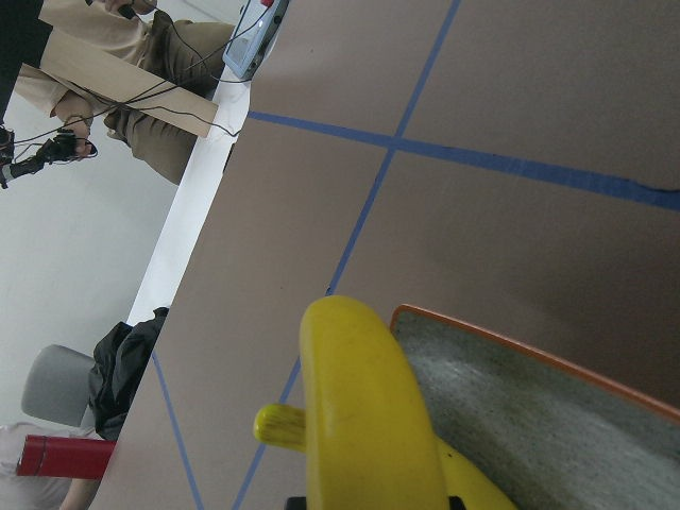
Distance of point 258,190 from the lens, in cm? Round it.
62 cm

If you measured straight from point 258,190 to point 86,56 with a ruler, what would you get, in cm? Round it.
81 cm

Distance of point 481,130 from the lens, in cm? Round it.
33 cm

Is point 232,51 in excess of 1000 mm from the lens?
yes

